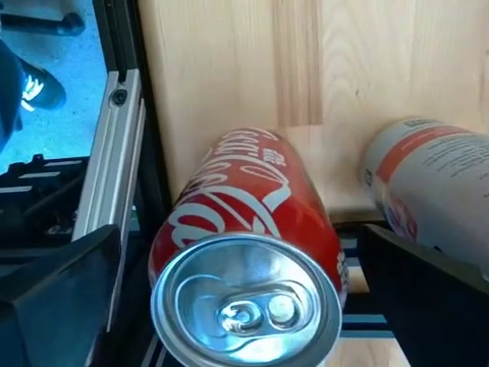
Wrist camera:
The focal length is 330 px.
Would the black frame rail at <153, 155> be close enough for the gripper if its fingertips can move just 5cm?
No
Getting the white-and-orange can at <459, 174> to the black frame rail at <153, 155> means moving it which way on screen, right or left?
Left
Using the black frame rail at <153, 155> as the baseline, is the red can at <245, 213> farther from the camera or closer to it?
Closer
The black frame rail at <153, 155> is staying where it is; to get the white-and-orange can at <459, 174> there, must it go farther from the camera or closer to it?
Farther
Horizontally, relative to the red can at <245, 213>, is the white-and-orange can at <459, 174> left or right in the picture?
Right
